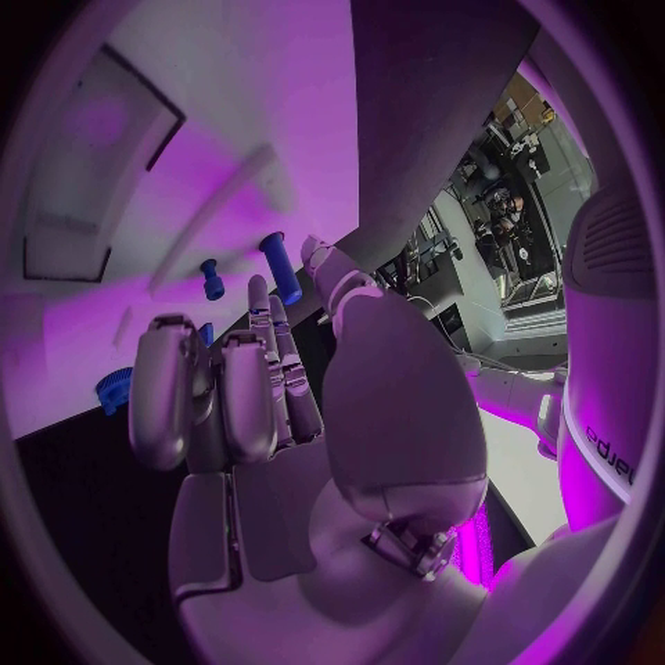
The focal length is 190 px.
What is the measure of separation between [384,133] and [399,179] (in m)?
0.09

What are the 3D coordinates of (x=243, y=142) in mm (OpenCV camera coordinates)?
(-39, -70, 64)

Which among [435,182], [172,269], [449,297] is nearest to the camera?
[172,269]

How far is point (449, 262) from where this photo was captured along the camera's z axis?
1.30 metres

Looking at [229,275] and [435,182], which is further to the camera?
[435,182]

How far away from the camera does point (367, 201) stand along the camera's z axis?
0.19 metres

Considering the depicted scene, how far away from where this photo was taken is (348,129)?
0.294ft

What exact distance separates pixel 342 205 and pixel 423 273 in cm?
149.3

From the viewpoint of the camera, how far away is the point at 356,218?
21.2cm

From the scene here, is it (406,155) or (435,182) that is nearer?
(406,155)

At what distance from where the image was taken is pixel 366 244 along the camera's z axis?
0.34 meters

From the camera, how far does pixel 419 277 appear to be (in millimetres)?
1427

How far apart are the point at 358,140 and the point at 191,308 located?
17.5 centimetres

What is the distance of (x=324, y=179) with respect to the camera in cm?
12.1

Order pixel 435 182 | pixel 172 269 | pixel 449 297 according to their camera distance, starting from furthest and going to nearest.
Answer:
pixel 449 297 > pixel 435 182 > pixel 172 269

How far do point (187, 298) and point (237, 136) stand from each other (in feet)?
0.37

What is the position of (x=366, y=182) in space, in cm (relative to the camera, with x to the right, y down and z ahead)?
(3.7, -11.5, 15.6)

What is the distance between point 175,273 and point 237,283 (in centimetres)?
7.1

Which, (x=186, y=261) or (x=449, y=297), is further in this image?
(x=449, y=297)

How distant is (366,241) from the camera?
0.32 metres

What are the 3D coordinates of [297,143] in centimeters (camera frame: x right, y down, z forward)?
(-1.7, -8.3, 8.2)

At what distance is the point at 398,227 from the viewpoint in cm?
34.6

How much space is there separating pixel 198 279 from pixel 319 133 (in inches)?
4.52
